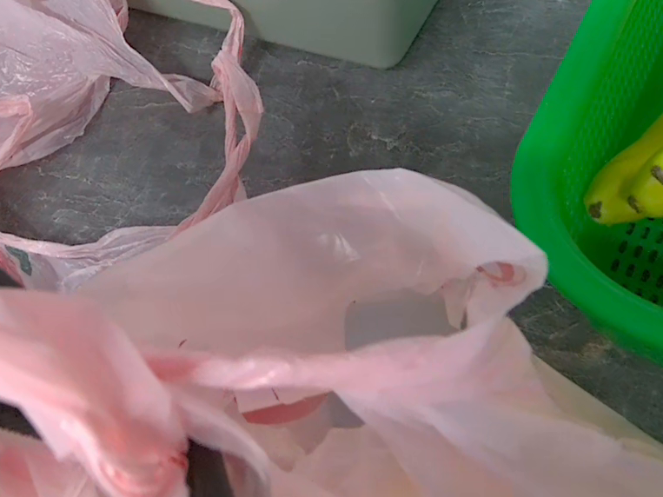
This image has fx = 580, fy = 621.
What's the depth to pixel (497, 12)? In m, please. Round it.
0.48m.
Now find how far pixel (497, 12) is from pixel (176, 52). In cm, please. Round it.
26cm.
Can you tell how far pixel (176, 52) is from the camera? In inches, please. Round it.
20in.
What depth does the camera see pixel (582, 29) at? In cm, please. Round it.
34cm.
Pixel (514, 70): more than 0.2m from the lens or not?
Yep.
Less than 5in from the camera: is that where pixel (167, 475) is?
Yep.
